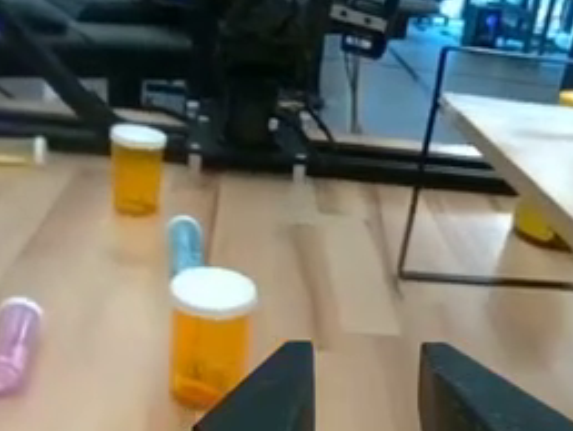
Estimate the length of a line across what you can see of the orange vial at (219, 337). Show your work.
Physical size ≈ 4.0 cm
Edge pixels: (172, 337), (249, 337)
Apparent size = 249 − 172 = 77 px
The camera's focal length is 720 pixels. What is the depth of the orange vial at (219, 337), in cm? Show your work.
Distance = focal length × physical size ÷ apparent size = 720 × 4.0 ÷ 77 = 37.4 cm
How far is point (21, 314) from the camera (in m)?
0.418
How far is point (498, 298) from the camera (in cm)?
55.6
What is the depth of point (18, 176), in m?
0.657
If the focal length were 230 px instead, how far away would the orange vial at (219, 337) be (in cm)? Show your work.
Distance = focal length × physical size ÷ apparent size = 230 × 4.0 ÷ 77 = 11.9 cm
